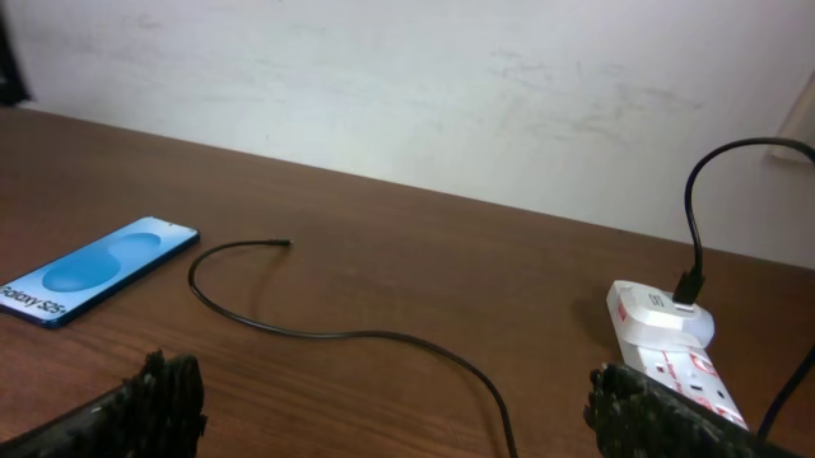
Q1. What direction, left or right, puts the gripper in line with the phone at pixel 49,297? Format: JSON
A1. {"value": "left"}

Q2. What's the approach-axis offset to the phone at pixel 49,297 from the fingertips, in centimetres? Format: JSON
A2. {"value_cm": 20.2}

